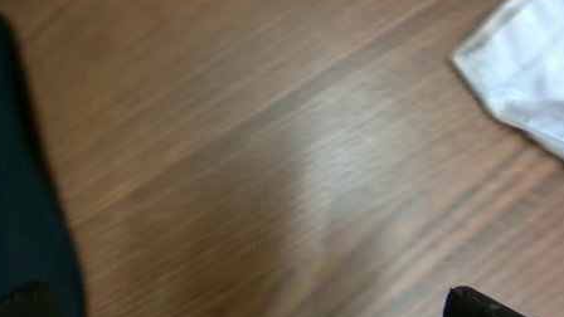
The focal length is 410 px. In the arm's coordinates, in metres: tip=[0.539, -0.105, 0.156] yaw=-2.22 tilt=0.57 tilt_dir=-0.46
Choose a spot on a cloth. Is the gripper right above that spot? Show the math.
Cloth: at (554, 62)
Going straight down, the gripper lands at: (281, 236)
Gap right in the picture: about 0.161 m
Gap up in the picture: about 0.105 m
Picture right, in the arm's axes = (cos(yaw), sin(yaw)) = (cos(-2.22), sin(-2.22)) = (-0.605, -0.797)
Picture up, in the arm's axes = (-sin(yaw), cos(yaw)) = (0.797, -0.605)
Move = gap right * picture right + gap up * picture up = 0.161 * (-0.605, -0.797) + 0.105 * (0.797, -0.605) = (-0.014, -0.192) m
New position = tip + move = (0.539, -0.105) + (-0.014, -0.192) = (0.525, -0.297) m
Length of the move = sqrt((-0.014)^2 + (-0.192)^2) = 0.193 m
Lined up (within 0.02 m)? 0.193 >= 0.02, so no
